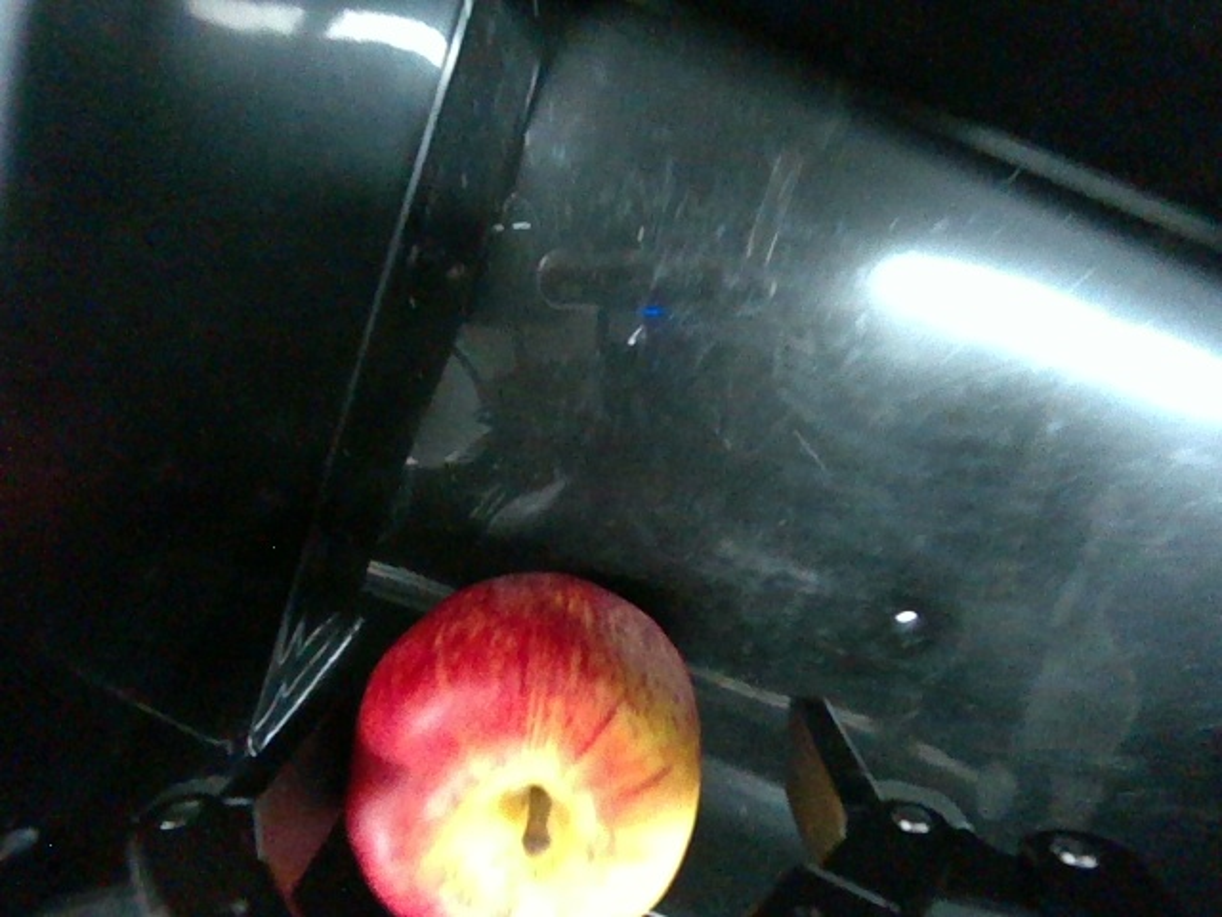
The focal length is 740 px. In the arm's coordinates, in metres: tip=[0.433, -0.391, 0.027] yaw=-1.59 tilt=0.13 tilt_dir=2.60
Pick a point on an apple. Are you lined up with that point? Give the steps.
Apple: at (526, 755)
Going straight down, the gripper lands at: (570, 746)
Gap right in the image ≈ -0.003 m
Gap up in the image ≈ 0.017 m
Image right, in the arm's axes = (cos(yaw), sin(yaw)) = (cos(-1.59), sin(-1.59)) = (-0.019, -1.000)
Image up, in the arm's axes = (-sin(yaw), cos(yaw)) = (1.000, -0.019)
Move = gap right × image right + gap up × image up = -0.003 × (-0.019, -1.000) + 0.017 × (1.000, -0.019) = (0.017, 0.003) m
Goal = tip + move = (0.433, -0.391) + (0.017, 0.003) = (0.450, -0.388) m
Distance to move = √(0.017² + 0.003²) = 0.017 m
Lined up (within 0.02 m)? 0.017 < 0.02, so yes
